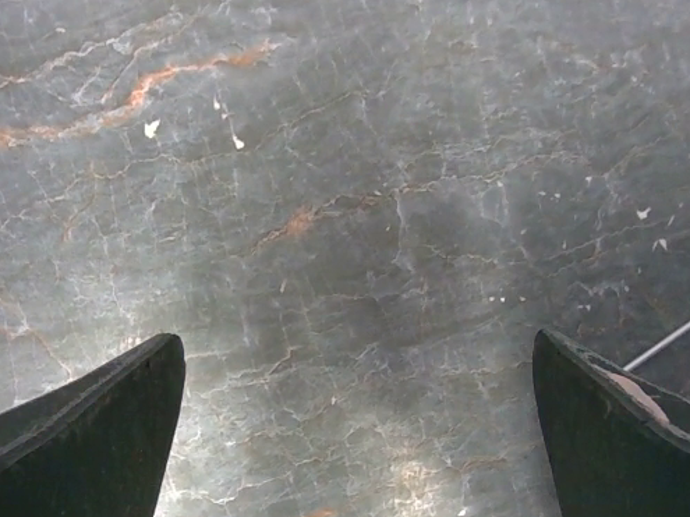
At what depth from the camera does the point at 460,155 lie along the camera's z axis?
1.224 feet

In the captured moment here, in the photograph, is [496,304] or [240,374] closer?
[240,374]

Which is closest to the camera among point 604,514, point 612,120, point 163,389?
point 604,514

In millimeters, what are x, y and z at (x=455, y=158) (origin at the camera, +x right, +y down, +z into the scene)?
(68, -62, 372)

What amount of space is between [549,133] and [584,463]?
312mm

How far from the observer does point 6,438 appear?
3.36 inches

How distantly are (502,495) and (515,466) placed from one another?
0.76 inches

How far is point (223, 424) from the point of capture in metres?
0.335

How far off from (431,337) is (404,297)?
30 millimetres

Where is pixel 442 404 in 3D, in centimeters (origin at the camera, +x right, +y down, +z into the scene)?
(5.9, 8.8, 36.1)

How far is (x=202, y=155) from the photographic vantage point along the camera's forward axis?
0.341 meters

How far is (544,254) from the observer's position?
0.380 metres

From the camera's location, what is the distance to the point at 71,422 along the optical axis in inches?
3.61

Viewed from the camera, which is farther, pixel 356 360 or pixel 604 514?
pixel 356 360

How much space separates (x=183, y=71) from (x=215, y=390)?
0.588 ft

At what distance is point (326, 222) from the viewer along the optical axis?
353mm

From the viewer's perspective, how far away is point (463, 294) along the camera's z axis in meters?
0.368

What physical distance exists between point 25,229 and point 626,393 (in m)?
0.311

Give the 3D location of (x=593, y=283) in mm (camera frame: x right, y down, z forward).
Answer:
(161, 16, 386)

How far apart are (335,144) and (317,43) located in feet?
0.198

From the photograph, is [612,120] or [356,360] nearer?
[356,360]

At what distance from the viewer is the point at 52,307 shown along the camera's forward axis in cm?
32.1

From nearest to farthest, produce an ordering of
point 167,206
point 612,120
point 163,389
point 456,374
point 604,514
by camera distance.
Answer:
1. point 604,514
2. point 163,389
3. point 167,206
4. point 456,374
5. point 612,120
